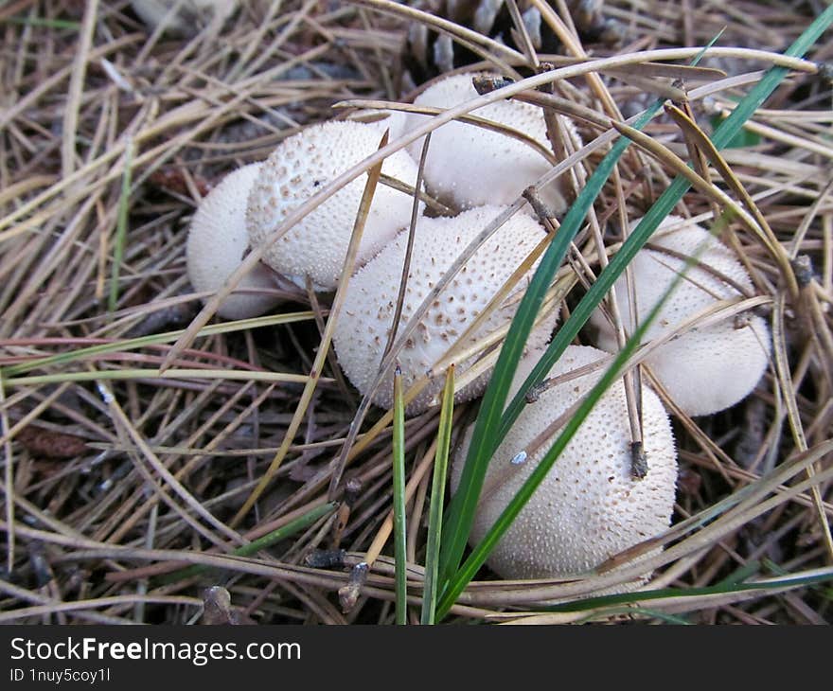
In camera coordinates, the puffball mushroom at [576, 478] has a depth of 17 centimetres.
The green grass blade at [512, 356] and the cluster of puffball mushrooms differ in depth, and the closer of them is the green grass blade.
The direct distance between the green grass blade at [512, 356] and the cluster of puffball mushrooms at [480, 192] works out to 6 centimetres.
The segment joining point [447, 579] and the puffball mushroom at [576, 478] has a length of 3 centimetres.
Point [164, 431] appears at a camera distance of 20 centimetres.
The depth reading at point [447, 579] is 16 centimetres.
